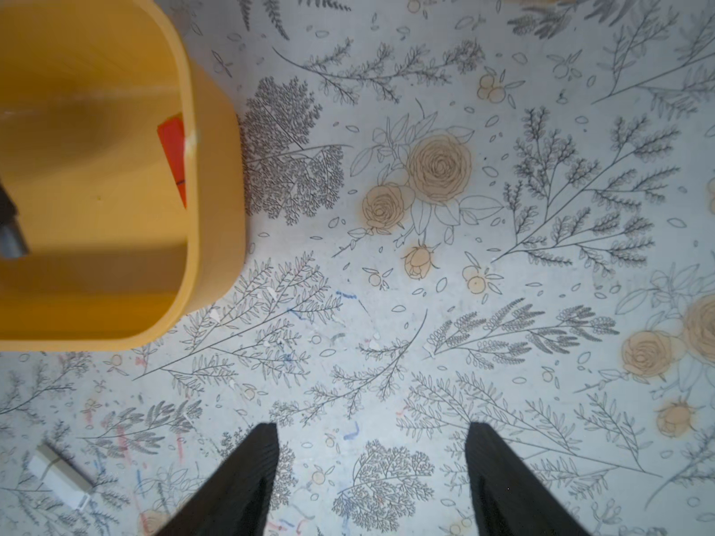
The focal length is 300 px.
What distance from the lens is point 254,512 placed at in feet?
0.271

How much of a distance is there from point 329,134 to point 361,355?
0.137 meters

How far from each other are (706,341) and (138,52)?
1.196ft

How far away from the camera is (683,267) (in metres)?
0.163

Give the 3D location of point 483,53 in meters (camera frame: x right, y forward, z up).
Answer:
(0.076, 0.176, 0.120)

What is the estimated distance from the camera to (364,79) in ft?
0.624

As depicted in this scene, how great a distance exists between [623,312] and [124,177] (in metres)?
0.337

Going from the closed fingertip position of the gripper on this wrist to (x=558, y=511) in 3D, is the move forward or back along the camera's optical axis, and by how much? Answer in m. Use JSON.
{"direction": "back", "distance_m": 0.036}

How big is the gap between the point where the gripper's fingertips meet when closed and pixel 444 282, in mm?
114

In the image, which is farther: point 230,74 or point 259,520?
point 230,74

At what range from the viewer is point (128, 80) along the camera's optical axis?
206 millimetres

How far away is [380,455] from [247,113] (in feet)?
0.762

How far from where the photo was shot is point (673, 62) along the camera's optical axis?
0.520 feet

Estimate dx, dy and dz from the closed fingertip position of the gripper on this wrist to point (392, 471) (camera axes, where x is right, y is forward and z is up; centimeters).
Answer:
(1.8, 10.6, -7.7)

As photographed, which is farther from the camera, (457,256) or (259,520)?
(457,256)

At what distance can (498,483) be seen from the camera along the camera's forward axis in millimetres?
72

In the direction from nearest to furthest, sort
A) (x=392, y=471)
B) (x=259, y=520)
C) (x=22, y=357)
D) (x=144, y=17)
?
1. (x=259, y=520)
2. (x=144, y=17)
3. (x=392, y=471)
4. (x=22, y=357)

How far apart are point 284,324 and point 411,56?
18.0 cm

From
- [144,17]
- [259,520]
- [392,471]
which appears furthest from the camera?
[392,471]

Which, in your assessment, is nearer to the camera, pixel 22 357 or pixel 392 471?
pixel 392 471

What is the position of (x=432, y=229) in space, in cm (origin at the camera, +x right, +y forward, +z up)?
(4.8, 18.8, 2.2)

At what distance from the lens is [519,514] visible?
6.2 centimetres

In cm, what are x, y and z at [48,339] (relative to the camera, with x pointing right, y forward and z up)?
(-15.9, 16.3, -3.4)

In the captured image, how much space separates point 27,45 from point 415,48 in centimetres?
22.2

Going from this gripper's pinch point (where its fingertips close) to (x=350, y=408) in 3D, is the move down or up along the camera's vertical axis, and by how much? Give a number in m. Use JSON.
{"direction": "down", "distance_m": 0.039}

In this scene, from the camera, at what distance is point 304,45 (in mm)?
196

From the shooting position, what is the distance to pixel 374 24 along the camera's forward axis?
18.7 cm
